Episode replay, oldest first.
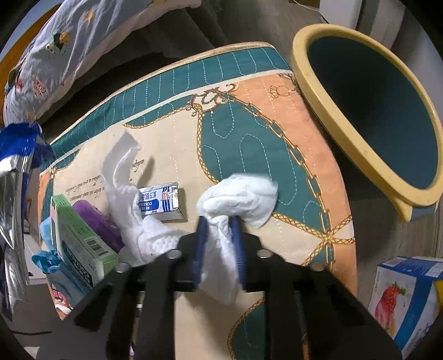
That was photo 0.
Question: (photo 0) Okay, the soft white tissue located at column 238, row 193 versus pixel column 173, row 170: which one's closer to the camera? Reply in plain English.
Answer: The soft white tissue located at column 238, row 193, it seems.

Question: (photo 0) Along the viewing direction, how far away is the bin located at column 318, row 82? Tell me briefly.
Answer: Close to 0.102m.

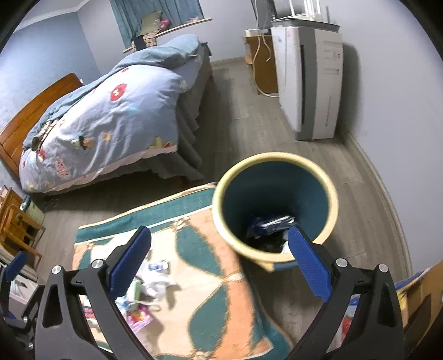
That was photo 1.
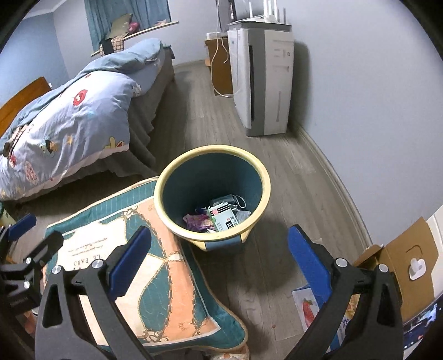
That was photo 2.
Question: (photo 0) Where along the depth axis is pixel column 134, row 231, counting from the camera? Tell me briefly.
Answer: About 0.118m from the camera.

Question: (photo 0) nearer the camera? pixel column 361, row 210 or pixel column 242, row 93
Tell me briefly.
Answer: Should be pixel column 361, row 210.

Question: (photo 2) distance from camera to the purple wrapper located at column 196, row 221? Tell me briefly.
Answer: Approximately 0.480m.

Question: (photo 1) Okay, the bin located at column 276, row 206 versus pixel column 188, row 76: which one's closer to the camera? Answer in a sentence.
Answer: The nearer one is the bin located at column 276, row 206.

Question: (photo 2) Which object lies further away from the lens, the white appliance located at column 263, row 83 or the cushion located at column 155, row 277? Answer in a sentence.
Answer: The white appliance is farther.

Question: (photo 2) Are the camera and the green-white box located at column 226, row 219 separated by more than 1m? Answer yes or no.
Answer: No.

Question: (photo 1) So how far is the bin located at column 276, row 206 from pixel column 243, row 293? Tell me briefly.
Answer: Somewhere around 0.314m.

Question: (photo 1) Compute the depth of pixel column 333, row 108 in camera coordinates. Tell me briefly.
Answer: 0.613m.

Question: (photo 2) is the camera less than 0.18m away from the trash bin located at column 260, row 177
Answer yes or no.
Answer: No.

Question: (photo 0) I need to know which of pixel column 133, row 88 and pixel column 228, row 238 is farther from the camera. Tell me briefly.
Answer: Looks like pixel column 133, row 88.

